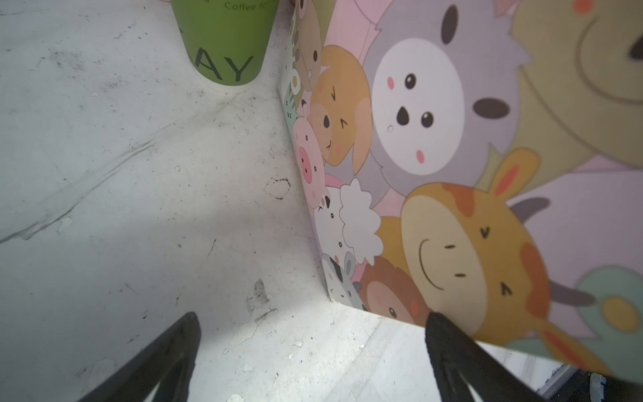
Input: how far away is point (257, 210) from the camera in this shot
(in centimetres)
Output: 19.7 centimetres
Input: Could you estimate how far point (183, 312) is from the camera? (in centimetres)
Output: 16.1 centimetres
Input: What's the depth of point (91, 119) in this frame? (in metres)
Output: 0.174 metres
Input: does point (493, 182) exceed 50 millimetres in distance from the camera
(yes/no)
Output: yes
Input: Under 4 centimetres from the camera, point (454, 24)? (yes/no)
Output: no
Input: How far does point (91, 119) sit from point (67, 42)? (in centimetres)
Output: 6.9 centimetres
